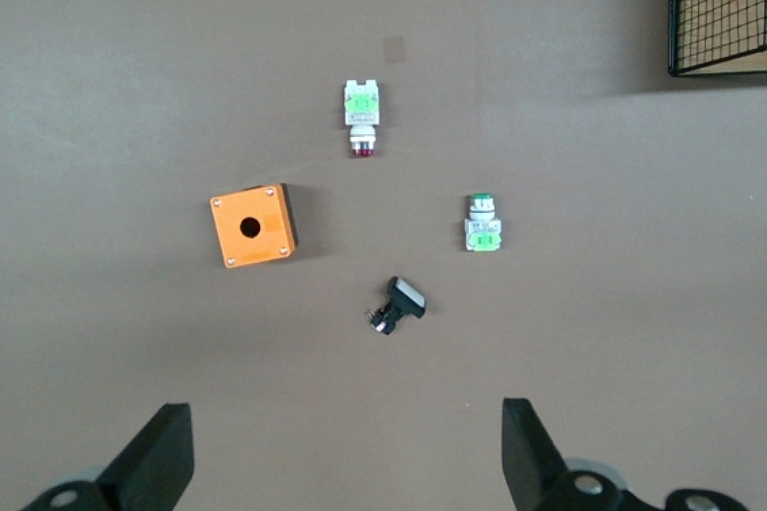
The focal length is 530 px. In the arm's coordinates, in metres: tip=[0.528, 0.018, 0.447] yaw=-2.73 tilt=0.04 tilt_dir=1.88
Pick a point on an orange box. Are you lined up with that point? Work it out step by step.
Orange box: pixel (254, 222)
Going straight down, the gripper lands at: (376, 217)
Gap right in the picture ≈ -0.130 m
Gap up in the picture ≈ 0.004 m
Picture right, in the arm's axes = (cos(yaw), sin(yaw)) = (cos(-2.73), sin(-2.73)) = (-0.916, -0.400)
Picture up, in the arm's axes = (-sin(yaw), cos(yaw)) = (0.400, -0.916)
Move = gap right * picture right + gap up * picture up = -0.130 * (-0.916, -0.400) + 0.004 * (0.400, -0.916) = (0.121, 0.048) m
Goal = tip + move = (0.528, 0.018) + (0.121, 0.048) = (0.649, 0.066) m
Length of the move = sqrt(0.121^2 + 0.048^2) = 0.130 m
Lined up (within 0.02 m)? 0.130 >= 0.02, so no
